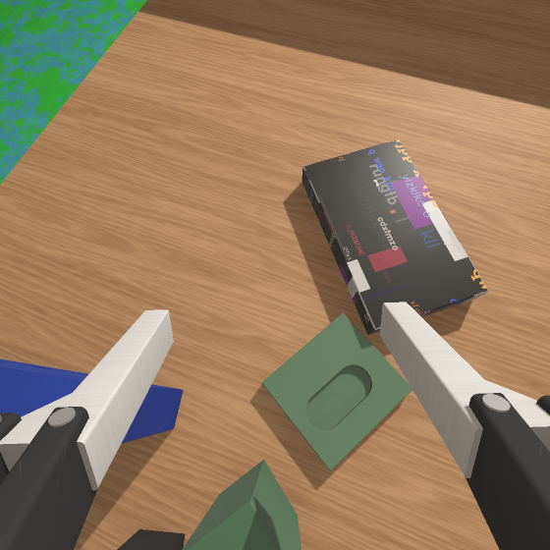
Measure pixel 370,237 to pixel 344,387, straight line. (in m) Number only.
0.11
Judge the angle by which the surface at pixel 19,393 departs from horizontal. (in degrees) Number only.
0
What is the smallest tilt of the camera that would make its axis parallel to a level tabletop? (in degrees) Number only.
69
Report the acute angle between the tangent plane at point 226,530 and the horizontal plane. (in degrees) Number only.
1
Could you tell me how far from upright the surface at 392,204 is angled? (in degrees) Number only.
90
